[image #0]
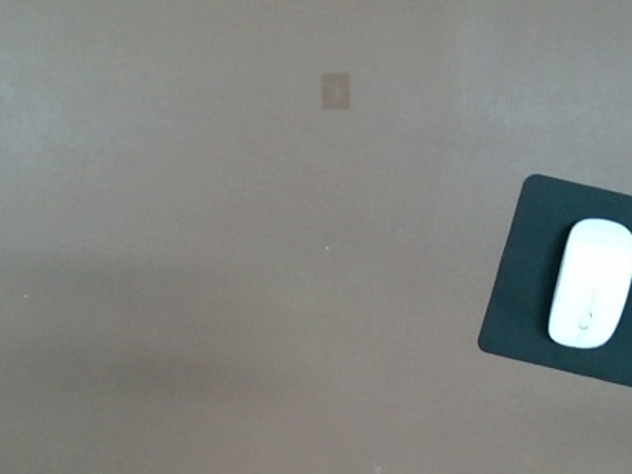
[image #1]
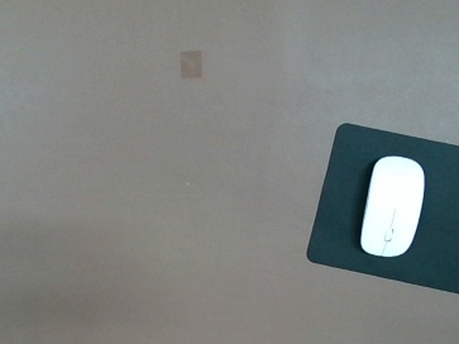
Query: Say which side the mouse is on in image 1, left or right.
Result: right
